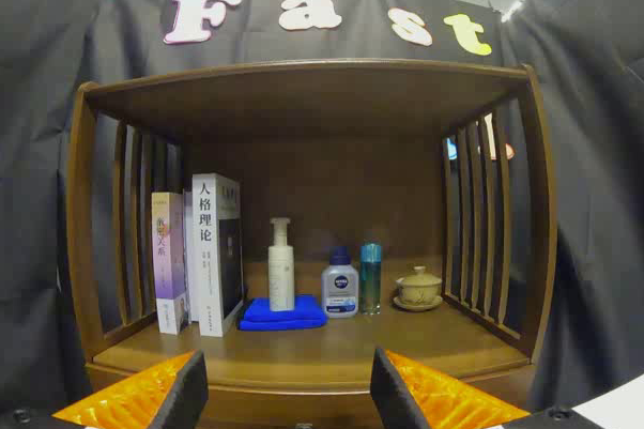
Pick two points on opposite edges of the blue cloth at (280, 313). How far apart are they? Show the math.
Actual span ≈ 12.5 cm
Edge pixels: (242, 316), (321, 310)
Span in pixels = √((321 − 242)² + (316 − 310)²) = 79 px
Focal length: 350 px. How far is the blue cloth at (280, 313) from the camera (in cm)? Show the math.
Depth = focal length × actual span / span in pixels = 350 × 12.5 / 79 = 55.4 cm
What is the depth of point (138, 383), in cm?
10.7
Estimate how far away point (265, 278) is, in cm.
67.9
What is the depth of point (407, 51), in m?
1.123
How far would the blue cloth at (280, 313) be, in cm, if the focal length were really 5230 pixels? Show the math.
Depth = focal length × actual span / span in pixels = 5230 × 12.5 / 79 = 827.5 cm
